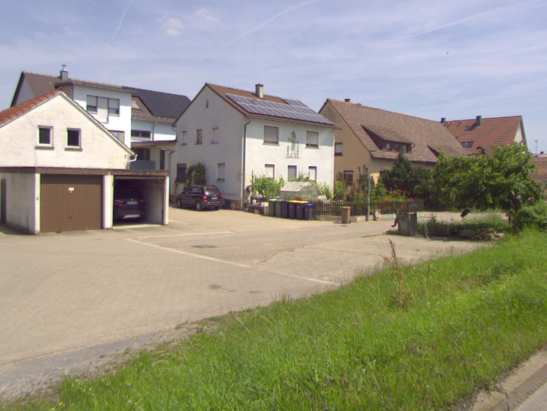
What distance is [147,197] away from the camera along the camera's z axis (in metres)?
21.7

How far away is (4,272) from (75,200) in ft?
28.1

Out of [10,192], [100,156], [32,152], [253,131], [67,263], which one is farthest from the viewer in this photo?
[253,131]

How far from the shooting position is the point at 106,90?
3582cm

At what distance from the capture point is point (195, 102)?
35.3 m

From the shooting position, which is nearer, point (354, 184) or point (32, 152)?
point (32, 152)

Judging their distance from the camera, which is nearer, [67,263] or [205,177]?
[67,263]

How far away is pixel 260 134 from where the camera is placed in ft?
107

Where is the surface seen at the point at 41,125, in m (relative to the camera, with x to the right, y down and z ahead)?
(-11.83, -3.94, 21.70)

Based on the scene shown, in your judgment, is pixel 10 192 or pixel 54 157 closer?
pixel 10 192

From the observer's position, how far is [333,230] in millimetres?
21215

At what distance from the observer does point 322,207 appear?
26985mm

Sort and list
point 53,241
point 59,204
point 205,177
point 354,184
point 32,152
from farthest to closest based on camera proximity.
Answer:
point 354,184 > point 205,177 > point 32,152 > point 59,204 > point 53,241

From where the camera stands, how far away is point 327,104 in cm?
4637

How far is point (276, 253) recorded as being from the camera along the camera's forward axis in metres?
13.5

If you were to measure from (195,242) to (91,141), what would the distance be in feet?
37.8

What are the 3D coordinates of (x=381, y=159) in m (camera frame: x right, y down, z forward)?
(10.40, -4.31, 44.16)

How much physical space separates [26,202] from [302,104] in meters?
27.5

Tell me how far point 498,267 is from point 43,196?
15268mm

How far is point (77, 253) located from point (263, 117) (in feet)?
70.4

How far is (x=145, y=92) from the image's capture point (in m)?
43.1

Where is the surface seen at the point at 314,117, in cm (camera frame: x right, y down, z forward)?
(332, -693, 3685)

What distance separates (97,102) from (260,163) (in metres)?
14.8
